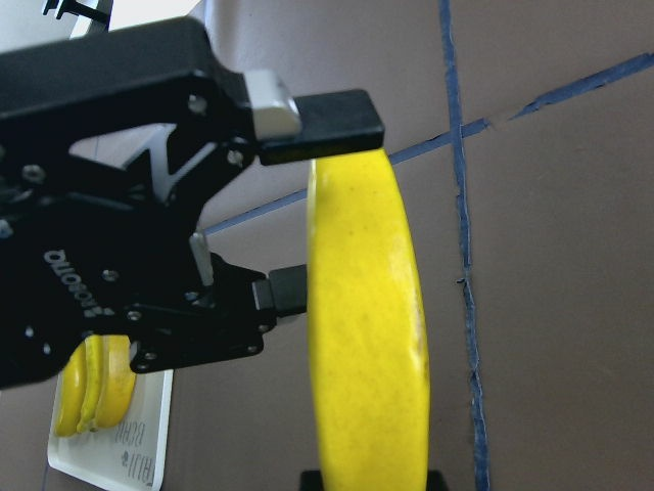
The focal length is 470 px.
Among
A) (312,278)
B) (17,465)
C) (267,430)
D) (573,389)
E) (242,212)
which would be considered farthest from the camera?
(17,465)

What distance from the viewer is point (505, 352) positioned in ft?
0.973

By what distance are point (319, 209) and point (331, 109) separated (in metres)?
0.028

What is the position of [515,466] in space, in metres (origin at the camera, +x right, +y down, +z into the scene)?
(0.110, 0.131, 0.278)

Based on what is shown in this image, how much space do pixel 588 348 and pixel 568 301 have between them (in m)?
0.028

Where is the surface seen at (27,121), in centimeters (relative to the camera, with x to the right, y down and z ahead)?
(-6.9, -2.8, 10.7)

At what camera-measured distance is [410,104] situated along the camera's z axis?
39.5 centimetres

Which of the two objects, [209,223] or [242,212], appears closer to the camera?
[242,212]

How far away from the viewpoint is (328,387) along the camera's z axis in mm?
119

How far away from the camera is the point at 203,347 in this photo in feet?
0.659

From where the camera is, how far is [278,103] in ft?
0.401

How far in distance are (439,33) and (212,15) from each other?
0.446 metres

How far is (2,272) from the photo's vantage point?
13.9cm

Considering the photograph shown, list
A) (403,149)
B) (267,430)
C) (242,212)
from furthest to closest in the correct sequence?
(242,212) → (267,430) → (403,149)

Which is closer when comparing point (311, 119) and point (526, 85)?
point (311, 119)

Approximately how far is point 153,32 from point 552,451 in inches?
11.11

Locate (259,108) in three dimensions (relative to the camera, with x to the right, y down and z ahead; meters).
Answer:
(-0.018, -0.035, 0.122)

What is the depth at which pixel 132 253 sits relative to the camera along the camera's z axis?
5.89 inches

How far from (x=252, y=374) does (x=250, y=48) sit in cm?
40.1

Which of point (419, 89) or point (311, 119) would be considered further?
point (419, 89)

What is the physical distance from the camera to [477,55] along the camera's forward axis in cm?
35.7

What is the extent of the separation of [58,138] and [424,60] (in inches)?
13.40

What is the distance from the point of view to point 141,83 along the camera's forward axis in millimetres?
109
